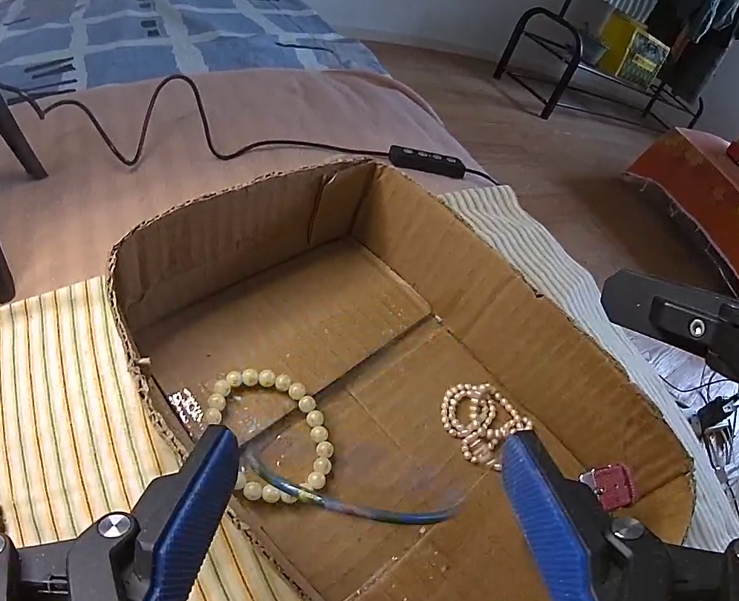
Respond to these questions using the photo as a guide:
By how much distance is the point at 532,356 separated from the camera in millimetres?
238

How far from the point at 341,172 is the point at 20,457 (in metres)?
0.220

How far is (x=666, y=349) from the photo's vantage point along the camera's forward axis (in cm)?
88.6

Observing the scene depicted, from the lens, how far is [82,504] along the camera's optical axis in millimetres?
153

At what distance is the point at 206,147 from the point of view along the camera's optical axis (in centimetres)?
33.4

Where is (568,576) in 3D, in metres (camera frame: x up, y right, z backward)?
(-0.050, 0.037, -0.067)

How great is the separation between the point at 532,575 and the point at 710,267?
1603mm

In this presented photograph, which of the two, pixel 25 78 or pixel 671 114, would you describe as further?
pixel 671 114

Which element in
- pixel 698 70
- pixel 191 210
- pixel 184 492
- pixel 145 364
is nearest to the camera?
pixel 184 492

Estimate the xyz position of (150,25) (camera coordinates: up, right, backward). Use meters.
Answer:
(0.401, -0.314, -0.520)

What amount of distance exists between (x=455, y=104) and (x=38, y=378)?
4.713ft

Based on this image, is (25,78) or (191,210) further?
(25,78)

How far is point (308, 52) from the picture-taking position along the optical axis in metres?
0.545

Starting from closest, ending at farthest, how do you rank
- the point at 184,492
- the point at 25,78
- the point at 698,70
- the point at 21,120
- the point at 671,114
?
1. the point at 184,492
2. the point at 21,120
3. the point at 25,78
4. the point at 698,70
5. the point at 671,114

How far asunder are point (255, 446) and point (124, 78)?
0.427 m

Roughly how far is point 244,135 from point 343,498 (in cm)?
29.4

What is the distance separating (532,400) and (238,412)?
6.27 inches

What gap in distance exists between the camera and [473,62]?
1765 millimetres

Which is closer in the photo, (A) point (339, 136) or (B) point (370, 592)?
(B) point (370, 592)

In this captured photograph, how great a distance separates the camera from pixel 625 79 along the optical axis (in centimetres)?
168.0

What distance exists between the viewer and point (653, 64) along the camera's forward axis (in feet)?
5.411

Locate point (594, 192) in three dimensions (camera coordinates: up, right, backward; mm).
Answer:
(338, 695, -1271)

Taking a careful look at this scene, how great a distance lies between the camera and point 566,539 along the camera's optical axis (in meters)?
0.071
